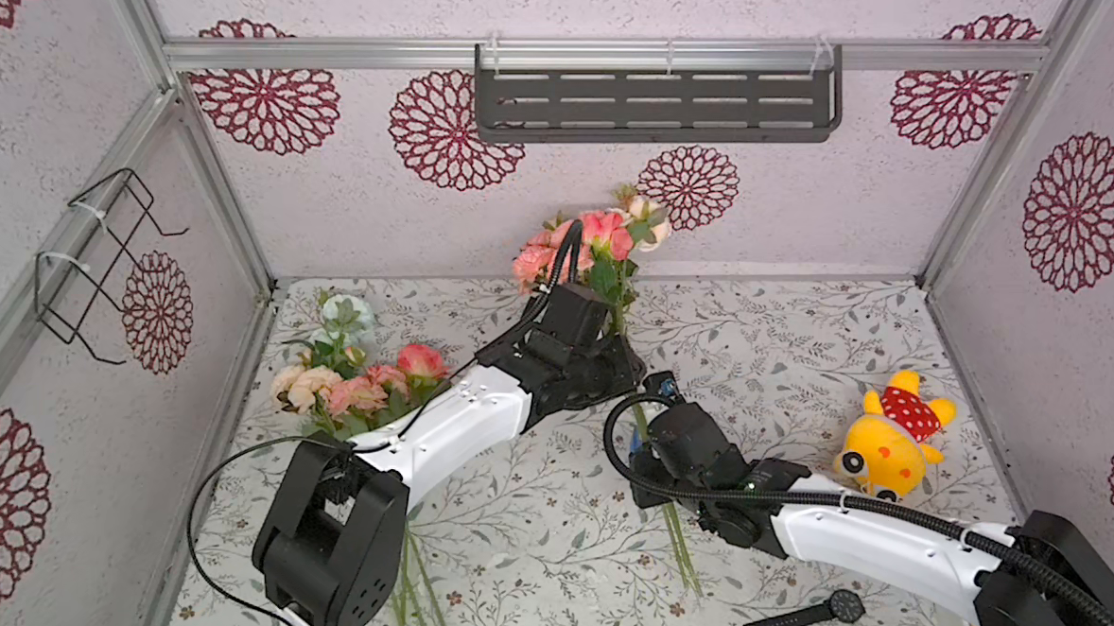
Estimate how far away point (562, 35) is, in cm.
94.5
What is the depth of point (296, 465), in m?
0.516
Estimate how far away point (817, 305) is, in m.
1.208
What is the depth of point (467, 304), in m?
1.206
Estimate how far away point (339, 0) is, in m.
0.903
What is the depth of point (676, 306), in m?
1.205
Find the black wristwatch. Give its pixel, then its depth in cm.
(845, 605), 87.3 cm
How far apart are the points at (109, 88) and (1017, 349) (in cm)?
131.6
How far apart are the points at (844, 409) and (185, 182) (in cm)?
104.5
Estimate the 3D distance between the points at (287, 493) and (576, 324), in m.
0.317
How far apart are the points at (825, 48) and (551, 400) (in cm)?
62.2
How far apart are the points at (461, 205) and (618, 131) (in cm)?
32.5
